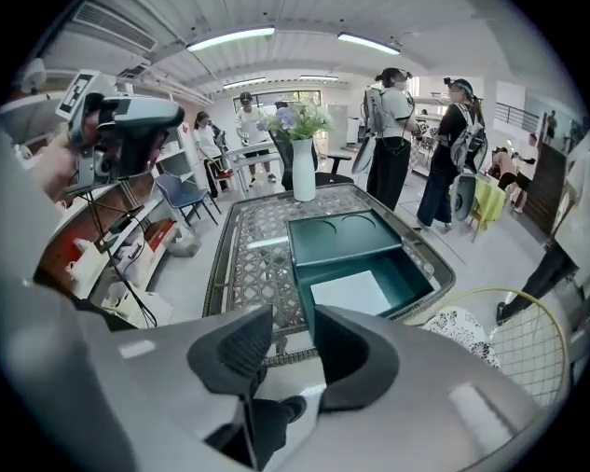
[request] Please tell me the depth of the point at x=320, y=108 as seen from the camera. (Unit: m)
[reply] 0.333 m
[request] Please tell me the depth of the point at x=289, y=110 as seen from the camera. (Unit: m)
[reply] 0.349 m
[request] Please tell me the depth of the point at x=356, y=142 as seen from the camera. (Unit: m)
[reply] 5.086 m
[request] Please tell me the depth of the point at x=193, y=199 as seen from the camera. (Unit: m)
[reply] 1.407 m
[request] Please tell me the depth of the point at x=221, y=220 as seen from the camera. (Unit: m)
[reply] 1.768 m
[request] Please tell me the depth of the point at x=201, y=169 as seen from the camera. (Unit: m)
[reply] 2.269 m
